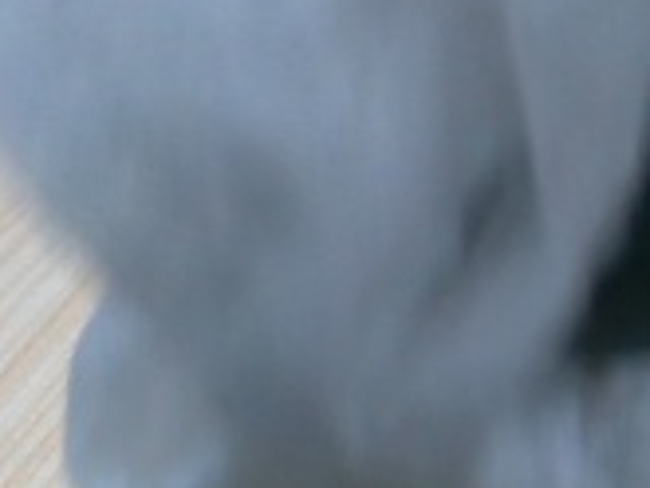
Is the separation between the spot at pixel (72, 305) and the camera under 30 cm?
yes

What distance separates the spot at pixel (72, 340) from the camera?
I'd estimate 17.6 cm.

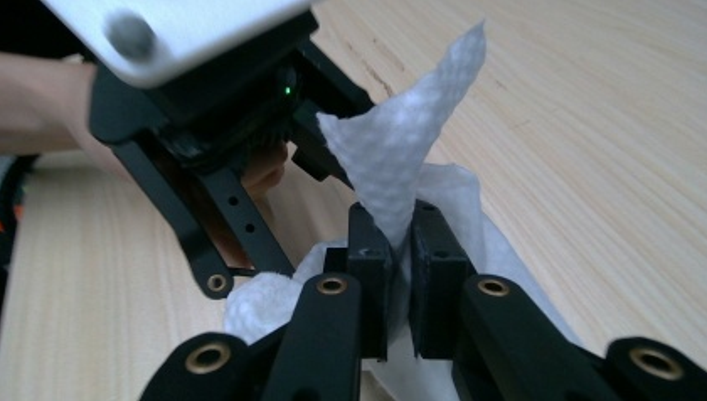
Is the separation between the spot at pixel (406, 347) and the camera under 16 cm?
yes

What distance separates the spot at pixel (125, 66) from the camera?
I'd estimate 7.4 cm.

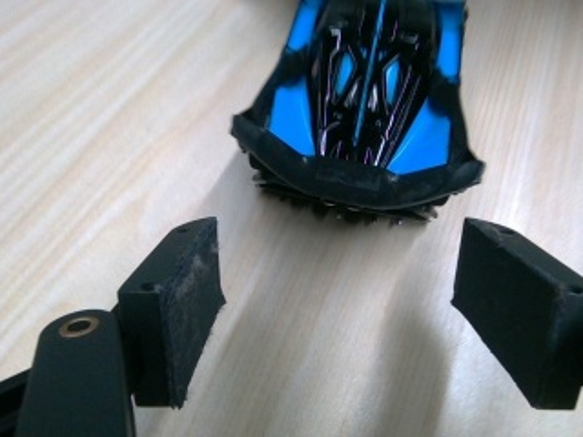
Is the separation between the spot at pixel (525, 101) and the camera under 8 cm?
no

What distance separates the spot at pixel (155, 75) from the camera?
I'd estimate 16.6 cm.

